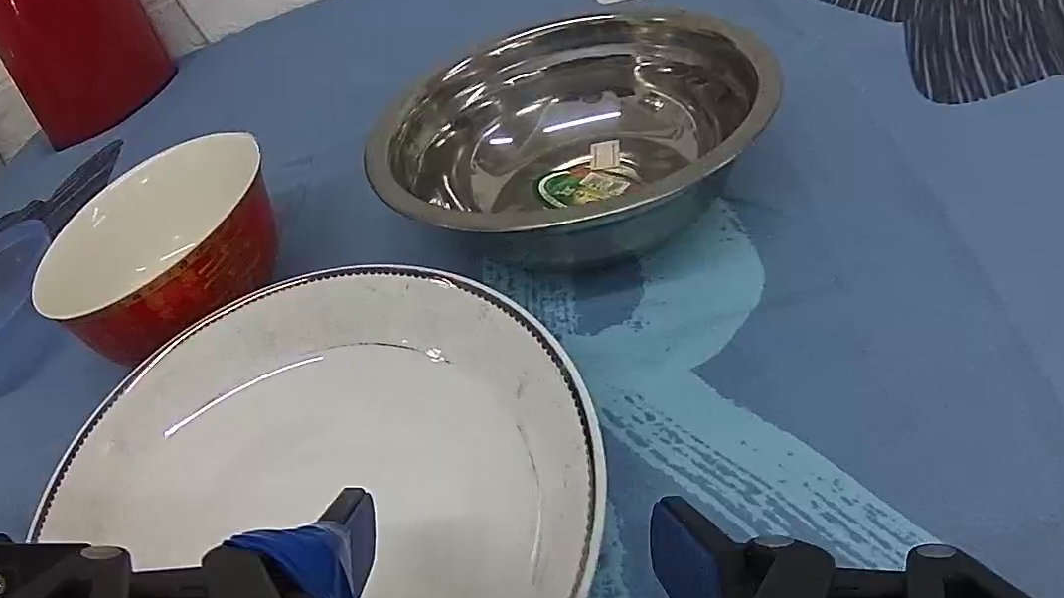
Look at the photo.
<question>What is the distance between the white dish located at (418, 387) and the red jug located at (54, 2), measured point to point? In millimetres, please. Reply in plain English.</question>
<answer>The real-world distance between the white dish located at (418, 387) and the red jug located at (54, 2) is approximately 524 mm.</answer>
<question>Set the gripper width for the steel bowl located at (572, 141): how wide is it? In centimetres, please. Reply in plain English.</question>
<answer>The steel bowl located at (572, 141) measures 13.6 cm across.</answer>
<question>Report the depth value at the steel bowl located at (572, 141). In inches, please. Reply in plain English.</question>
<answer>From the viewpoint of this photo, the steel bowl located at (572, 141) is 11.3 in away.</answer>
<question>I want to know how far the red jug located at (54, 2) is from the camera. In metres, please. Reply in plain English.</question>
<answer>From the viewpoint of this photo, the red jug located at (54, 2) is 0.480 m away.</answer>
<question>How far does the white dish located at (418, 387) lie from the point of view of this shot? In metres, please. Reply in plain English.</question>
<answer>In camera coordinates, the white dish located at (418, 387) has a depth of 0.219 m.</answer>
